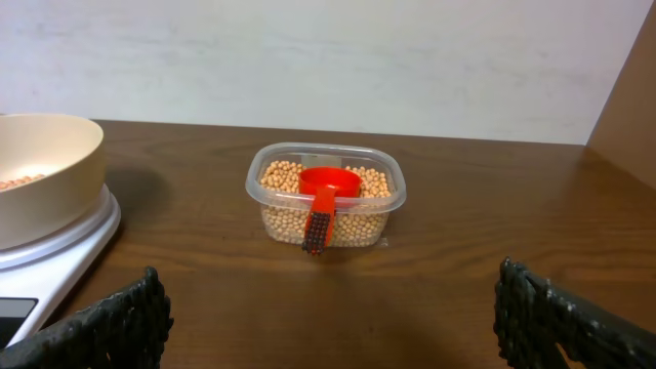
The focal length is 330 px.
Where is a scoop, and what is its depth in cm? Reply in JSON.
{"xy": [320, 178], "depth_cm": 35.7}
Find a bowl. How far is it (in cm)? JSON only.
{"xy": [51, 142], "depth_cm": 34.8}
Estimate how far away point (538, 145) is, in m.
0.633
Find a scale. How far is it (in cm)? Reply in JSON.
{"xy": [44, 264], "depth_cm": 27.8}
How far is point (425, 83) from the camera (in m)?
0.585
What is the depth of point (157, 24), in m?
0.511
